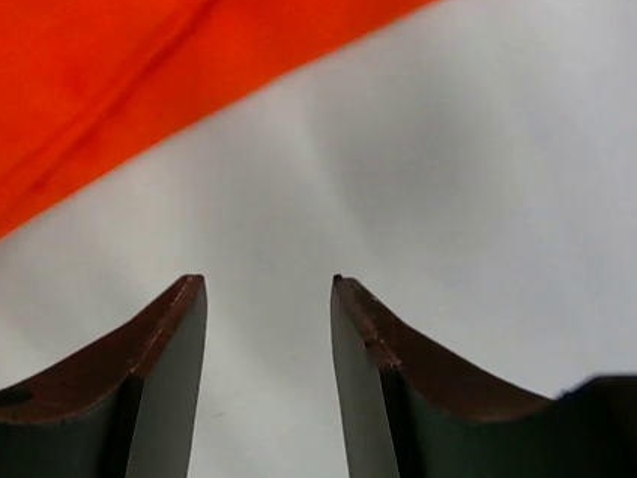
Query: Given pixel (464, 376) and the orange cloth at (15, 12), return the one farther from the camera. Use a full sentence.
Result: When pixel (464, 376) and the orange cloth at (15, 12) are compared by camera distance, the farther is the orange cloth at (15, 12).
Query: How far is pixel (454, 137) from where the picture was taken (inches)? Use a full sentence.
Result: In this image, the depth of pixel (454, 137) is roughly 9 in.
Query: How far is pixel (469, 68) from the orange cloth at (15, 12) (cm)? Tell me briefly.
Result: Straight-line distance, pixel (469, 68) to the orange cloth at (15, 12): 16 cm.
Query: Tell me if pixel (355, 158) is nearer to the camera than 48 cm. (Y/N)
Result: Y
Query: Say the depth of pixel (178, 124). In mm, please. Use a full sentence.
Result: Seen from the camera, pixel (178, 124) lies at a depth of 213 mm.
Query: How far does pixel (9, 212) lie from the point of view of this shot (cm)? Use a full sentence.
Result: Pixel (9, 212) has a depth from the camera of 23 cm.
